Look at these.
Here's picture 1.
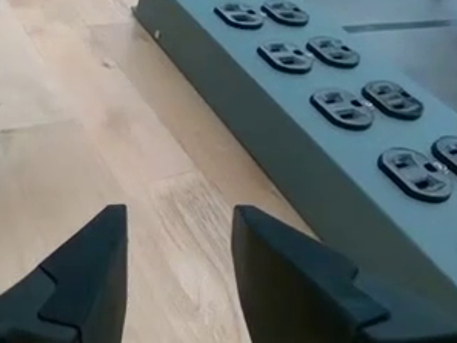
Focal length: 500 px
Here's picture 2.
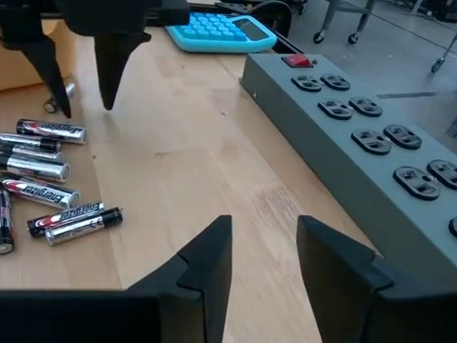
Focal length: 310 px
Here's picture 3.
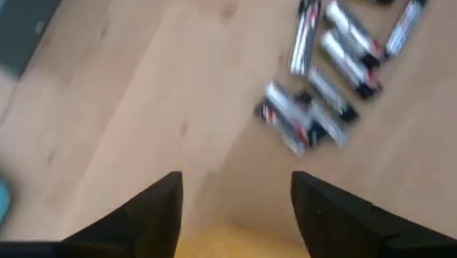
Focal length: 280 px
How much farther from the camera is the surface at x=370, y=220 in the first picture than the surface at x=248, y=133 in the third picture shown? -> 3.2 cm
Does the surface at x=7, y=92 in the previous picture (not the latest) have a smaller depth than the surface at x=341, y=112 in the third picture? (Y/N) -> N
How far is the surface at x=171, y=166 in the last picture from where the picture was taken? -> 20.4 cm
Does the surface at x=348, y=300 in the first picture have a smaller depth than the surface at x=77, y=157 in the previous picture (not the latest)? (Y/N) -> Y
